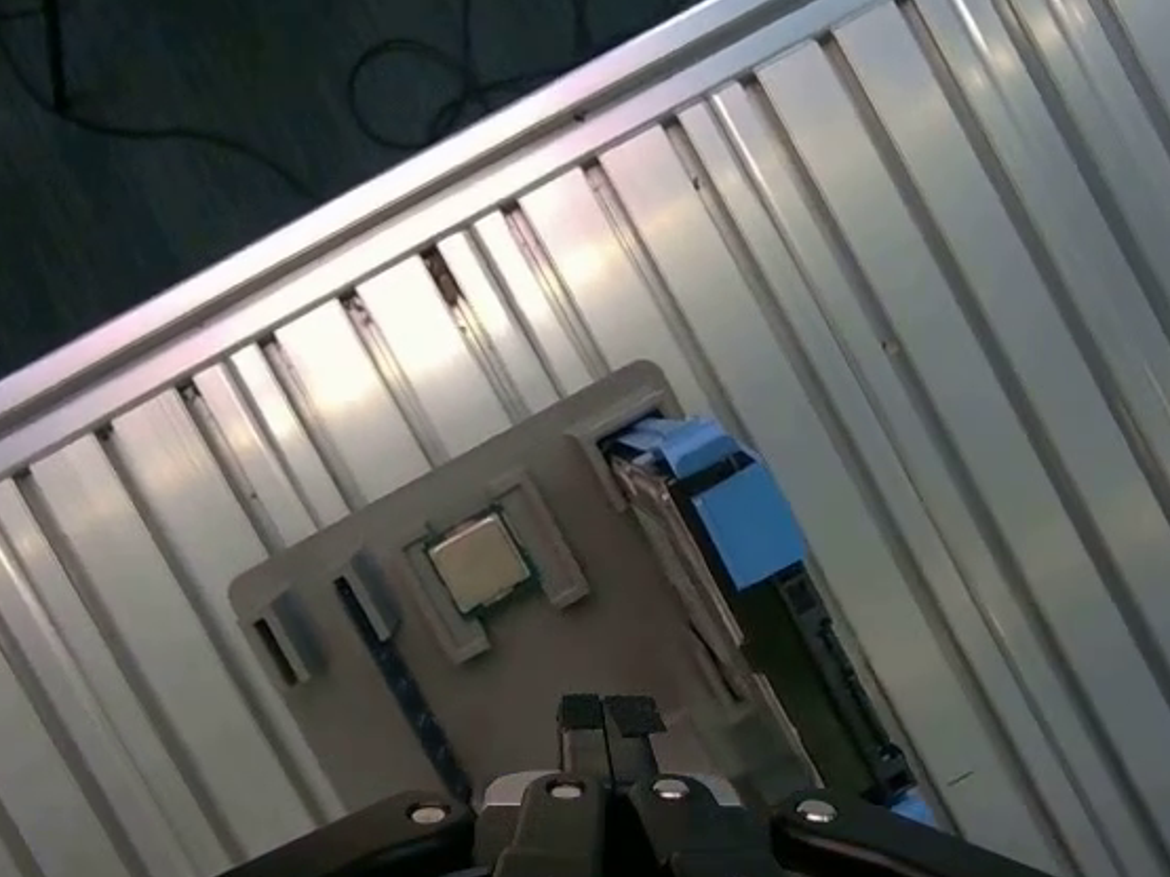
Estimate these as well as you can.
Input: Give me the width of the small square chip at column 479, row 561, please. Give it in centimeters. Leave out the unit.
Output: 3
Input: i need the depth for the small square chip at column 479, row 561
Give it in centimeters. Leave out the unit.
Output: 34
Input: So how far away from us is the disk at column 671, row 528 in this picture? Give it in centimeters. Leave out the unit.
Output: 23
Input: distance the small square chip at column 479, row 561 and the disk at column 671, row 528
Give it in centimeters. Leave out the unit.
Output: 13
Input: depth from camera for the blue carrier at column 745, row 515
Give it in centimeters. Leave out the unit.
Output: 21
